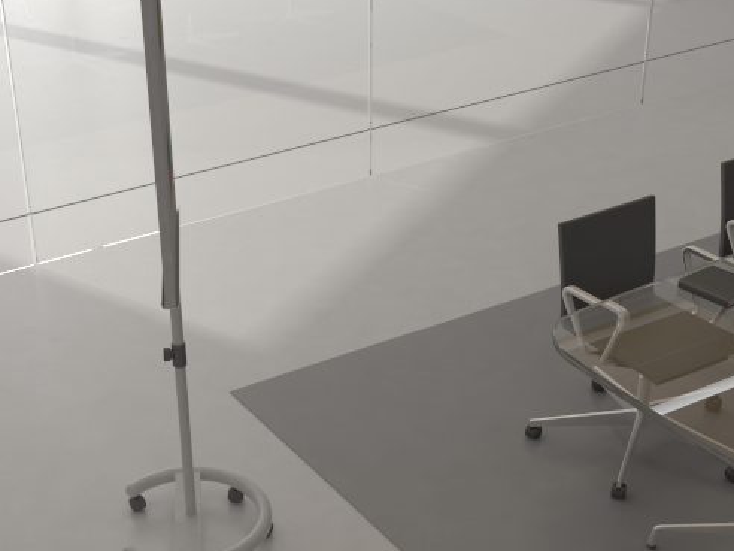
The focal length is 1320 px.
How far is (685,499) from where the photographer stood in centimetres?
450

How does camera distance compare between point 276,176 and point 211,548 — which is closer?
point 211,548

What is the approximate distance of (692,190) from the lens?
683cm

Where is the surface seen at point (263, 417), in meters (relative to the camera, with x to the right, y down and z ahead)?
(-0.39, 0.53, 4.93)

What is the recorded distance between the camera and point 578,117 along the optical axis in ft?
25.4

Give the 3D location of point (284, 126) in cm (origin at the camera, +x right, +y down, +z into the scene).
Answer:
(-41, -74, 661)

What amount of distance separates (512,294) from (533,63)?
2001 mm

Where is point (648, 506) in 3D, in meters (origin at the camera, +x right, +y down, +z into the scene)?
(0.92, 0.76, 4.46)

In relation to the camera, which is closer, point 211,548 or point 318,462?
point 211,548

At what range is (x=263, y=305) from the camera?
5.74 meters

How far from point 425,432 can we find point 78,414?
4.31 ft

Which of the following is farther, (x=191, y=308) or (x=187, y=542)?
(x=191, y=308)

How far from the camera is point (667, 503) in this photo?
4472 mm

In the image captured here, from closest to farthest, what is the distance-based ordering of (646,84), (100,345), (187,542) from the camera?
(187,542) < (100,345) < (646,84)

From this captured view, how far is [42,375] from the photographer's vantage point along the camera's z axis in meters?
5.20

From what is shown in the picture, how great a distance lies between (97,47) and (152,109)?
277 cm

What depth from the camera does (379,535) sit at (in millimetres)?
4301

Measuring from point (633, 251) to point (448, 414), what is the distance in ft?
2.90

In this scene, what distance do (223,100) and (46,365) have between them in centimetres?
173

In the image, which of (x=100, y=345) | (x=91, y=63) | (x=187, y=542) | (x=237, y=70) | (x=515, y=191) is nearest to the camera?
(x=187, y=542)

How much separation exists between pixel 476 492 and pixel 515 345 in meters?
1.03

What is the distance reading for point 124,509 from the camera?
4405mm

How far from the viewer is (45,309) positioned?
5.71 metres
